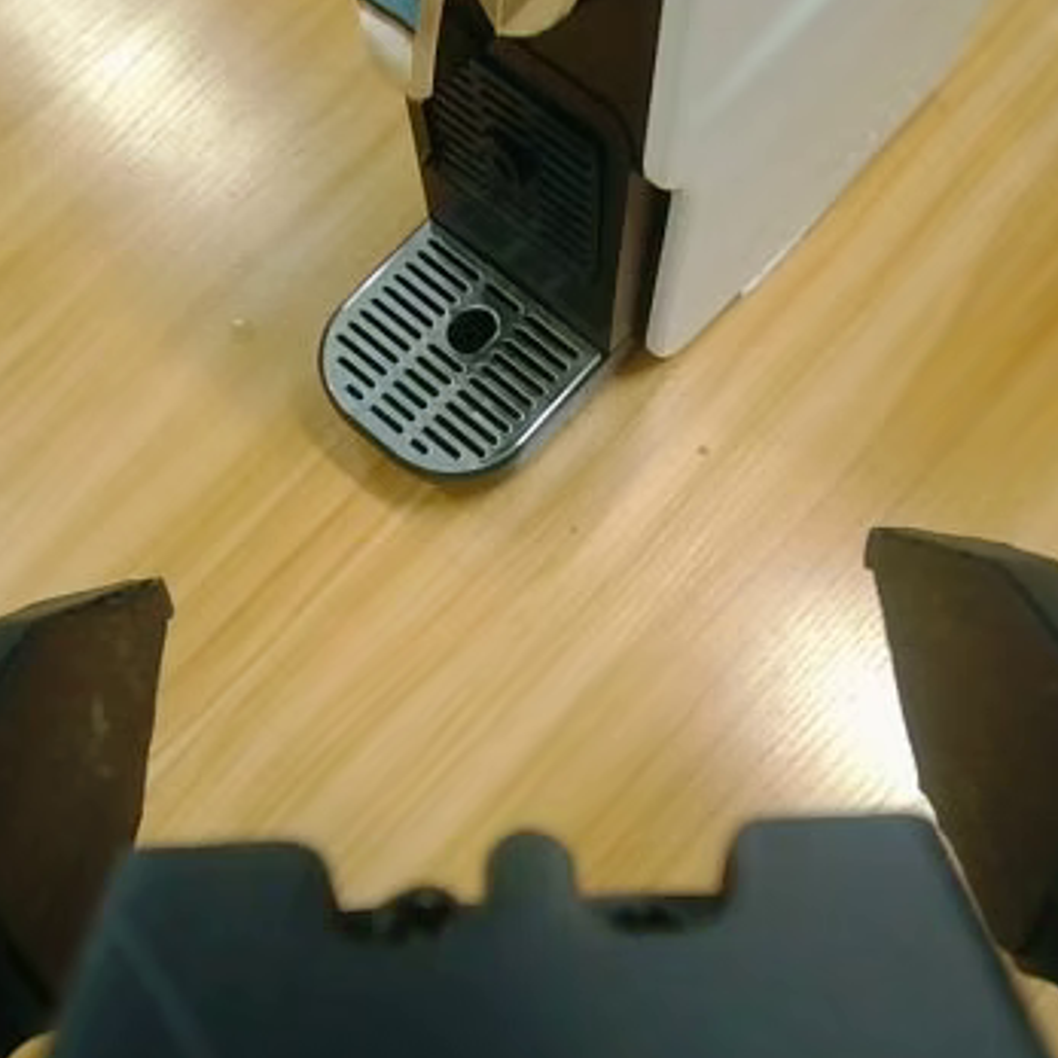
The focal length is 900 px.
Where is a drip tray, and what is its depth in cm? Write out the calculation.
Position in the image: (443, 361)
Endpoints: (357, 292), (537, 437)
Span in the image = √((537 − 357)² + (437 − 292)²) = 231 px
Real span ≈ 8.4 cm
Depth = focal length × real span ÷ span in the image = 900 × 8.4 ÷ 231 = 32.7 cm
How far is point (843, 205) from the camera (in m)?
0.349
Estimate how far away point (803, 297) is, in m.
0.341
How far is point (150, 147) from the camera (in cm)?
36.4
